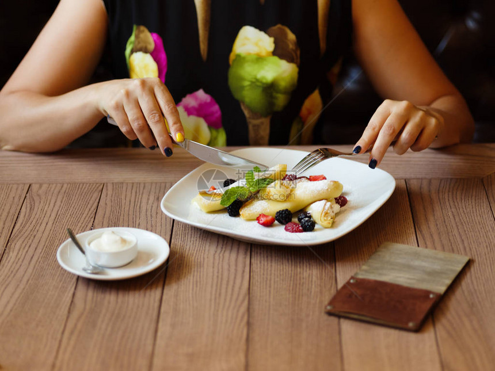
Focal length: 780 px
How long is the brown leather menu holder in actual size in inches? Answer in a sentence. -> It's 6.4 inches long.
Before I pick it up, is the brown leather menu holder wider than 2 inches? Yes or no? -> Yes
The silver table knife and the white saucer: which one is nearer to the camera? Answer in a sentence. -> That would be the white saucer.
Now find how far the brown leather menu holder at (397, 286) is from the white saucer at (135, 268). Report lengths in inches. Tell me briefly. -> Roughly 11.3 inches in a straight line.
The silver table knife: how wide in inches? Tell me briefly. -> The silver table knife: about 0.8 inches.
How long is it, the crepe roll at (293, 199) in inches? Tell me briefly. -> 5.2 inches, roughly.
How long does the white saucer measure from end to end in inches? Tell me briefly. -> About 5.0 inches.
